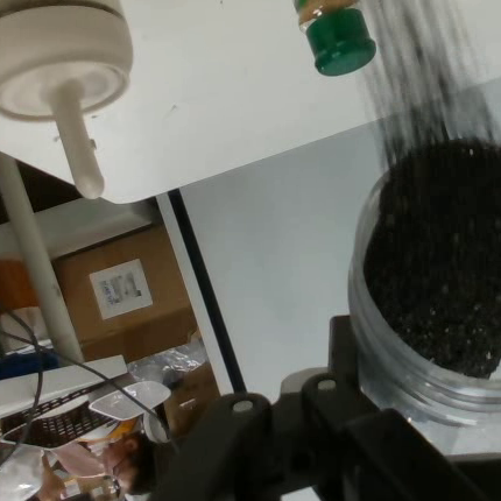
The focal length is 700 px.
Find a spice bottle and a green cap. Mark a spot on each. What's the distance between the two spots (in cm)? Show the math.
Spice bottle: at (325, 0), depth: about 38.4 cm
Green cap: at (344, 47), depth: about 38.1 cm
Gap in the image plane: about 2.8 cm
Depth gap = 38.4 - 38.1 = 0.3 cm
Distance = sqrt(gap in the image plane^2 + depth gap^2) = sqrt(2.8^2 + 0.3^2) = 2.8 cm
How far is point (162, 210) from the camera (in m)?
1.258
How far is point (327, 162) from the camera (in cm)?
115.4
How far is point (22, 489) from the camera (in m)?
2.022
